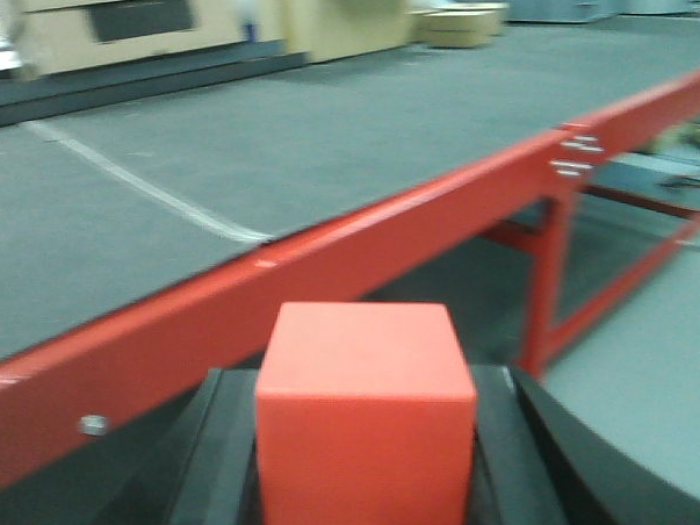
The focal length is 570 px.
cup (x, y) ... not in view
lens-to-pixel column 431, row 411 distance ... 8.7 cm
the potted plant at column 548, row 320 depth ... potted plant not found
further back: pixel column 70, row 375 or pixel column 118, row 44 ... pixel column 118, row 44
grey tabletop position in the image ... column 333, row 119
